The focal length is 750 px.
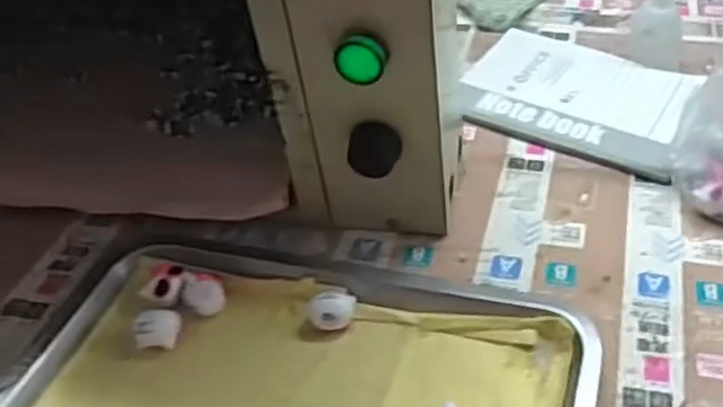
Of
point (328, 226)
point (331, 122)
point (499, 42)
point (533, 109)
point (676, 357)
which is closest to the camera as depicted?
point (676, 357)

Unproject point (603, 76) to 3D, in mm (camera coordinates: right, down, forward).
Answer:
(204, -108, 606)

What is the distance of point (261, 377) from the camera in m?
0.444

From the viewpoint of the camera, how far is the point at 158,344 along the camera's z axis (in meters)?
0.455

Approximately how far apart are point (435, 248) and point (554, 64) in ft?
0.748

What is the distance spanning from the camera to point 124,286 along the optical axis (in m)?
0.486

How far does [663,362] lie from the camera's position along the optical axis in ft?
1.341

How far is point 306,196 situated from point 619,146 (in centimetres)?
23.5

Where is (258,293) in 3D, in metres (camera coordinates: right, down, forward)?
(-0.060, 0.054, 0.475)

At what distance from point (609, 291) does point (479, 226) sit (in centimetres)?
10.2

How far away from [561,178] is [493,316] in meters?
0.146

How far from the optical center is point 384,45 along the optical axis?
1.359ft

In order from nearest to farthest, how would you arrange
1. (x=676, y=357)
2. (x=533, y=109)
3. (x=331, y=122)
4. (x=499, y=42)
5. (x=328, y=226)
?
1. (x=676, y=357)
2. (x=331, y=122)
3. (x=328, y=226)
4. (x=533, y=109)
5. (x=499, y=42)

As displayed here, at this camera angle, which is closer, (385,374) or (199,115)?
(385,374)

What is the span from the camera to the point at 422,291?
461 millimetres

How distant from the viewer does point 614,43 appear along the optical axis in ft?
2.115

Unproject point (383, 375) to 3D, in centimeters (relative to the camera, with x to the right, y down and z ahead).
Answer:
(1.4, 9.7, 42.8)

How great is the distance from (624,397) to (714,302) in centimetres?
9.4

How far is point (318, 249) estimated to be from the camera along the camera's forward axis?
505 mm

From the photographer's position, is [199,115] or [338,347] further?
[199,115]

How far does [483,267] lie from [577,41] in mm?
285

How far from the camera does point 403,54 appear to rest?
0.417 m

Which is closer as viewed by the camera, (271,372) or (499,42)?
(271,372)
